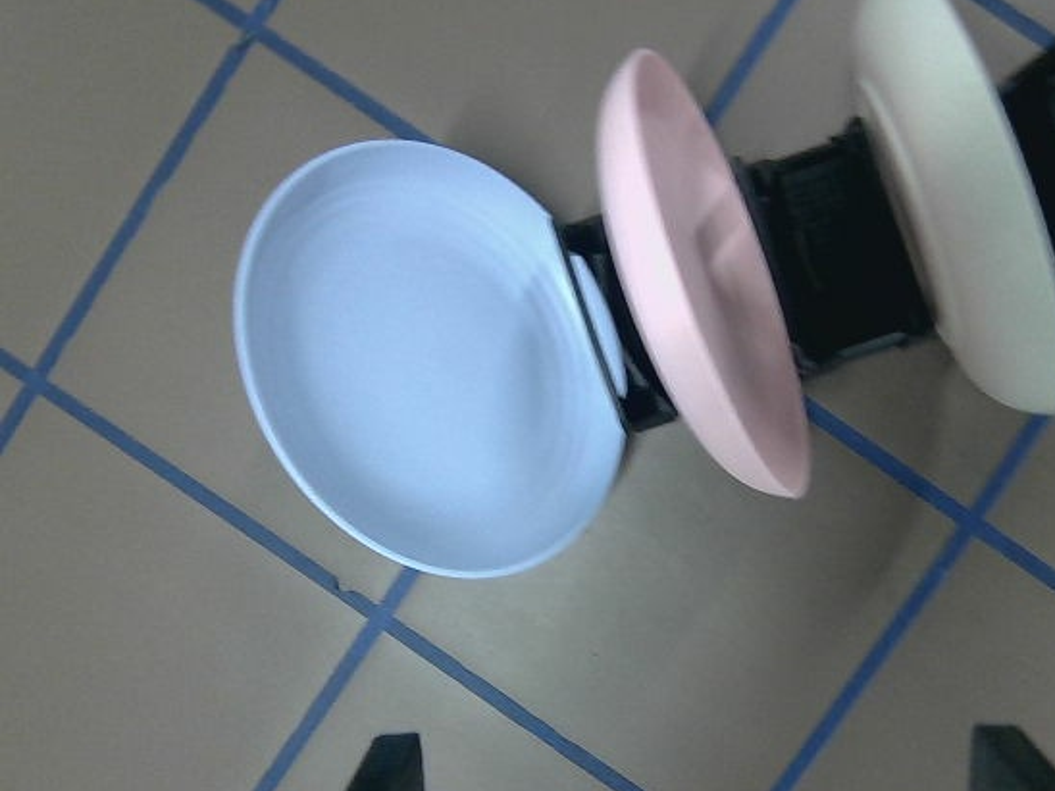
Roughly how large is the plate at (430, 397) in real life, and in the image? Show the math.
Actual span ≈ 20.9 cm
Edges: (344, 149), (490, 575)
Apparent span = sqrt((490 - 344)^2 + (575 - 149)^2) = 450 px
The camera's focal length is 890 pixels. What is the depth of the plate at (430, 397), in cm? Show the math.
Depth = focal length * actual span / apparent span = 890 * 20.9 / 450 = 41.3 cm
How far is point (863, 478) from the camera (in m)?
0.503
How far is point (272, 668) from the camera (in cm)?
51.8
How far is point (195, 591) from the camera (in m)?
0.516
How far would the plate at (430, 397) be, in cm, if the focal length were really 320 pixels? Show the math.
Depth = focal length * actual span / apparent span = 320 * 20.9 / 450 = 14.9 cm
